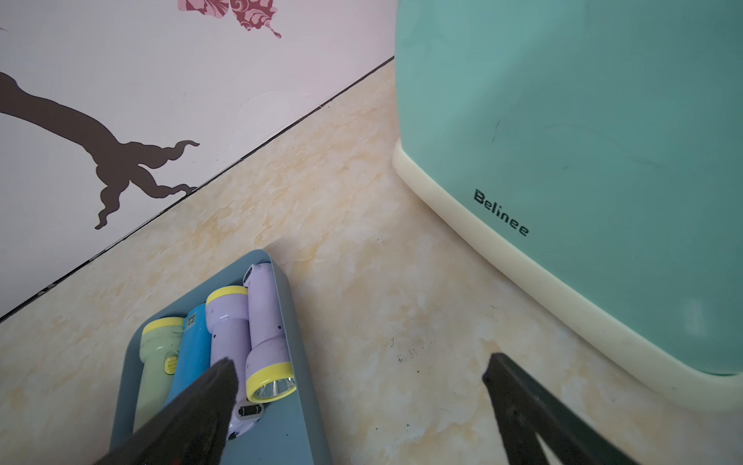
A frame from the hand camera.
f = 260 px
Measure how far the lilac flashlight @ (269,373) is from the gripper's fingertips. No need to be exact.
6 in

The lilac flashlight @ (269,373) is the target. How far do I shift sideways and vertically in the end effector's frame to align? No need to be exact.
left 3 in / down 4 in

